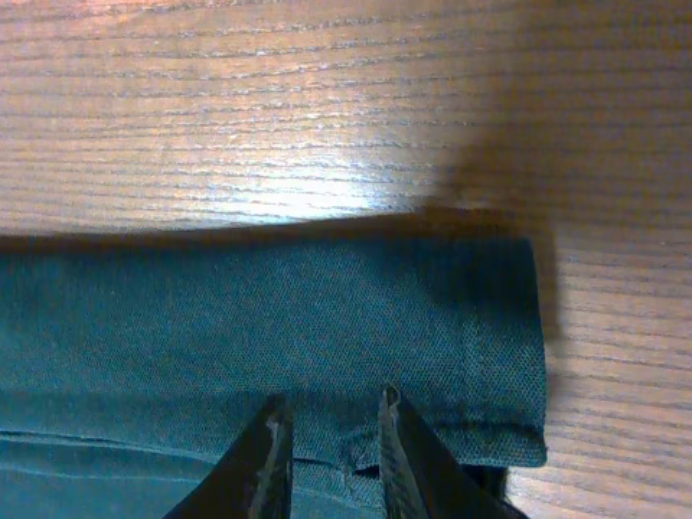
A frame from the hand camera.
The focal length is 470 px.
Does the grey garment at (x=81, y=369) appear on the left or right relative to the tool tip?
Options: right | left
left
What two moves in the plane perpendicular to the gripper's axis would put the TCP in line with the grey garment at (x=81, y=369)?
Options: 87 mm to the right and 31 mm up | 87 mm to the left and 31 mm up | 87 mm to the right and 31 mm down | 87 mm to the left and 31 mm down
87 mm to the left and 31 mm down
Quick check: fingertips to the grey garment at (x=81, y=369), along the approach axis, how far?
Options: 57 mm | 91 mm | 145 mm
57 mm
